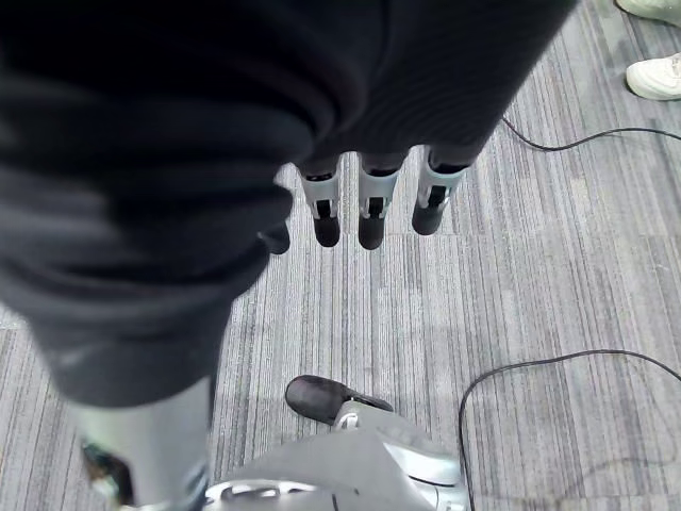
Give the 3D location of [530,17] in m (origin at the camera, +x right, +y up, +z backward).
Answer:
(0.040, 0.050, -0.065)

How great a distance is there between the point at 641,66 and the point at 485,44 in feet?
3.620

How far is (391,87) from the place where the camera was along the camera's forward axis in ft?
0.234

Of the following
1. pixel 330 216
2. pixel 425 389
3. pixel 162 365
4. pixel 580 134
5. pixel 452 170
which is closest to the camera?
pixel 162 365

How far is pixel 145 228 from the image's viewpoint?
50 mm

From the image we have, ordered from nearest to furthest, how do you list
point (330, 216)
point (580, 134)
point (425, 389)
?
point (330, 216), point (425, 389), point (580, 134)

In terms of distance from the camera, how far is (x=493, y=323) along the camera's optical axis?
0.631 meters

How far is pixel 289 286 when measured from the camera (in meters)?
0.669

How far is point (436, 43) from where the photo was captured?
0.209 ft

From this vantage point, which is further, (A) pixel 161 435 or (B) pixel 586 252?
(B) pixel 586 252

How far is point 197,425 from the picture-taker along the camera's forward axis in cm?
7.4

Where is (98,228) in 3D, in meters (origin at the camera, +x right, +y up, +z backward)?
(-0.032, 0.006, -0.047)

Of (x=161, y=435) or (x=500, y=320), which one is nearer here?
(x=161, y=435)

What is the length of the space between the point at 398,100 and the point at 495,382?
25.47 inches

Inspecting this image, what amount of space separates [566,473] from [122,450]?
0.737 m

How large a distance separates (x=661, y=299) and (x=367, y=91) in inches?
33.80

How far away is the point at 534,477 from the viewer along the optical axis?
0.561 metres

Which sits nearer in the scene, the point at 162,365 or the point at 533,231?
the point at 162,365

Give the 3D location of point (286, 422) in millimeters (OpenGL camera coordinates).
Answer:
(-66, -262, -583)

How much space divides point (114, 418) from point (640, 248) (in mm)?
907

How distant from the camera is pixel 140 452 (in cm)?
6.8

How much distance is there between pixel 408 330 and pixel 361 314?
3.68 inches

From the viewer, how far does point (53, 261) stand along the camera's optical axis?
0.162ft
